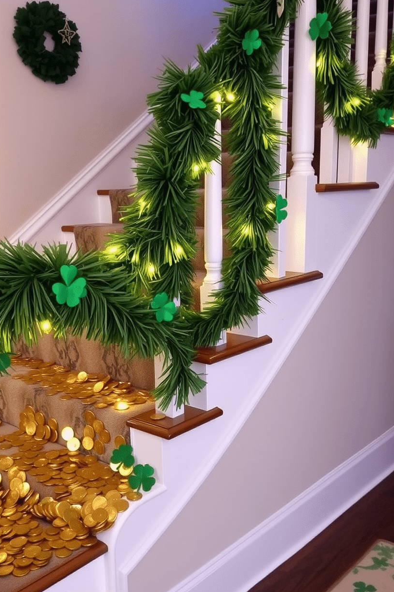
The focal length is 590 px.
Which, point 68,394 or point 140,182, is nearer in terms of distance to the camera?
point 140,182

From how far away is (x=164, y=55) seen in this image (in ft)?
9.28

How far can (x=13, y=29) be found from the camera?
2197mm

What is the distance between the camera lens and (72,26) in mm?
2335

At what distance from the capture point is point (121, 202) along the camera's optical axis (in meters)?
2.42

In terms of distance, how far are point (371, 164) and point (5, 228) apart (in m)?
1.41

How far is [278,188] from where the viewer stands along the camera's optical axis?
1790 mm

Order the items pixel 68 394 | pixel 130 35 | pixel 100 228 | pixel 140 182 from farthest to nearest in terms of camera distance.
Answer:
pixel 130 35, pixel 100 228, pixel 68 394, pixel 140 182

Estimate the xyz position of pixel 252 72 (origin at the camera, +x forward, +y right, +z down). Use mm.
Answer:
(1538, 146, -586)

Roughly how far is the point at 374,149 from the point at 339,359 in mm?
793

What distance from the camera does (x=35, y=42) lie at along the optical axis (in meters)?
2.21

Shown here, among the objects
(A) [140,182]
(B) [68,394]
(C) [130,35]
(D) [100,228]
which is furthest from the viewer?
(C) [130,35]

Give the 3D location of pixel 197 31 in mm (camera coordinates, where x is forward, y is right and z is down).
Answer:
(3017, 1, -1358)

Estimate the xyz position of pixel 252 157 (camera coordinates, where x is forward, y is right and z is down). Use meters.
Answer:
(1.60, 0.15, -0.38)

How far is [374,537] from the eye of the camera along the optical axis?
7.03ft

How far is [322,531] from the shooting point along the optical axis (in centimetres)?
219

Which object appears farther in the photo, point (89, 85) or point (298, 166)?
point (89, 85)

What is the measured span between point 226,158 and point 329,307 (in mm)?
666

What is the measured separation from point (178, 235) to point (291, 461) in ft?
3.34

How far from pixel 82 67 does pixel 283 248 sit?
1252 mm

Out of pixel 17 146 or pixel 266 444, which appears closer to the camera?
pixel 266 444

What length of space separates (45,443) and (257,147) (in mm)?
1101

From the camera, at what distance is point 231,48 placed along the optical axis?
151cm
